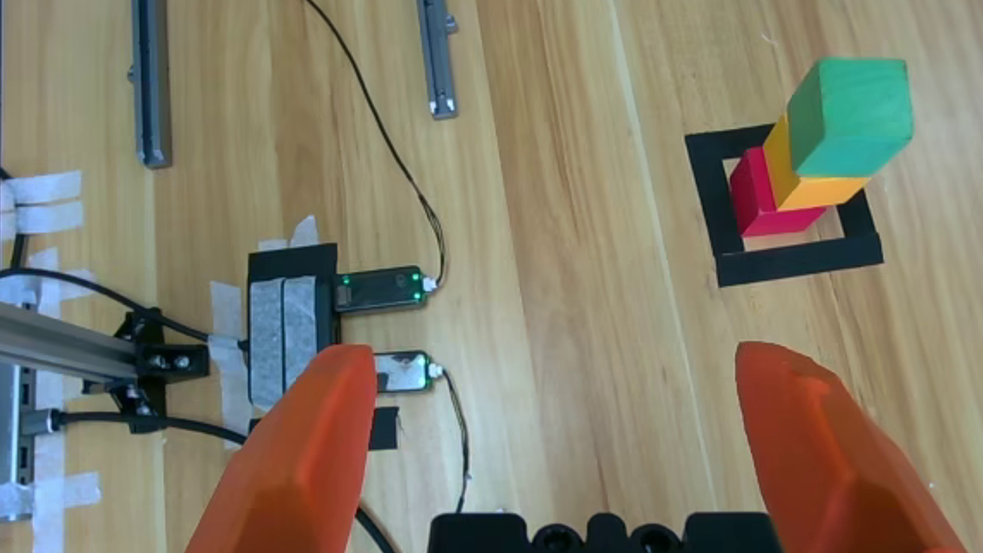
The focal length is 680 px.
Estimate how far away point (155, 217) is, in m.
0.43
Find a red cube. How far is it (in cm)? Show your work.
Position in the image: (749, 185)
Edge pixels: (733, 174), (795, 231)
Size in pixels = sqrt((795 - 733)^2 + (231 - 174)^2) = 84 px
Physical size: about 5.0 cm
Distance = focal length * physical size / size in pixels = 680 * 5.0 / 84 = 40.5 cm
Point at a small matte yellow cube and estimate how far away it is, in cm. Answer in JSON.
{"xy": [796, 193], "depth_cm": 34.8}
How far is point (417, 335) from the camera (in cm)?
40.8
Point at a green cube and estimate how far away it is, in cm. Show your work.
Position in the image: (849, 112)
Edge pixels: (789, 118), (911, 118)
Size in pixels = 911 - 789 = 122 px
Physical size: about 5.4 cm
Distance = focal length * physical size / size in pixels = 680 * 5.4 / 122 = 30.1 cm
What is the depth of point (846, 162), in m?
0.31
